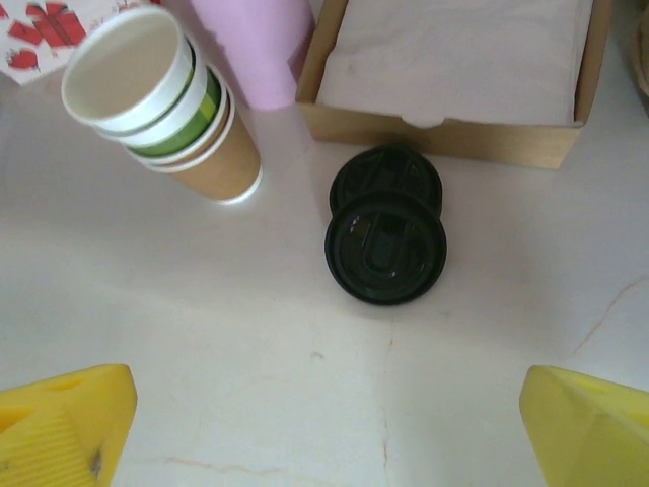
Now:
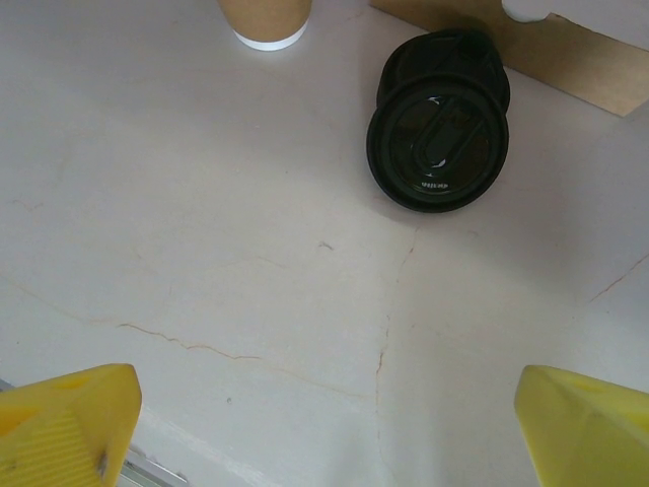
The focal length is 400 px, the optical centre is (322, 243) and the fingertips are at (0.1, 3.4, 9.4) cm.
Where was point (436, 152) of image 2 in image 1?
[381, 258]
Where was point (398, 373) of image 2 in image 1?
[403, 462]
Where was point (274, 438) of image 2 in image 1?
out of view
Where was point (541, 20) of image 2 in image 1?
[440, 124]
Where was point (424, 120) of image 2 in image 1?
[362, 234]
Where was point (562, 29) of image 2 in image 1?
[461, 127]
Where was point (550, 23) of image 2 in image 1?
[448, 125]
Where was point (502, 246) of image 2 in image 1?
[473, 319]
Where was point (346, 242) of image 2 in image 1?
[334, 349]
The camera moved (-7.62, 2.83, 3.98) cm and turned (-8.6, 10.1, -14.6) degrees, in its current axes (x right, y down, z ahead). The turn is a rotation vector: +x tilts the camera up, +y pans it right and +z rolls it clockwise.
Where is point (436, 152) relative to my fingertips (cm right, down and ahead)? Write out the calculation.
Match in image 1: (381, 258)
Lens distortion: small
With the camera's turn undone = (381, 258) rotated by (8.6, -10.1, 14.6) degrees = (313, 204)
Disparity in x = 313 - 436 = -123 px
Pixels from centre = 313 - 322 = -9 px
Depth = (focal length × move right - pixels from centre × move ahead) / disparity = (400 × (-7.62) - (-9) × 3.98) / (-123) = (-3048 - (-35.82)) / (-123) = -3012.18 / (-123) = 24.5 cm
Right of the camera = (x - centre x) × depth / focal length = (436 - 322) × 24.5 / 400 = 7.0 cm
Down from the camera = (y - centre y) × depth / focal length = (152 - 243) × 24.5 / 400 = -5.6 cm
Offset = (right, down, depth) - fingertips = (7.0, -5.6, 24.5) - (0.1, 3.4, 9.4) = (6.9, -9.0, 15.1) cm
Between the fingers? no
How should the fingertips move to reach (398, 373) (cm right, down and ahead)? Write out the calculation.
Match in image 1: (403, 462)
Lens distortion: small
With the camera's turn undone = (403, 462) rotated by (8.6, -10.1, 14.6) degrees = (283, 392)
Disparity in x = 283 - 398 = -115 px
Pixels from centre = 283 - 322 = -39 px
Depth = (focal length × move right - pixels from centre × move ahead) / disparity = (400 × (-7.62) - (-39) × 3.98) / (-115) = (-3048 - (-155.22)) / (-115) = -2892.78 / (-115) = 25.2 cm
Right of the camera = (x - centre x) × depth / focal length = (398 - 322) × 25.2 / 400 = 4.8 cm
Down from the camera = (y - centre y) × depth / focal length = (373 - 243) × 25.2 / 400 = 8.2 cm
Offset = (right, down, depth) - fingertips = (4.8, 8.2, 25.2) - (0.1, 3.4, 9.4) = (4.7, 4.8, 15.8) cm
Between the fingers? no
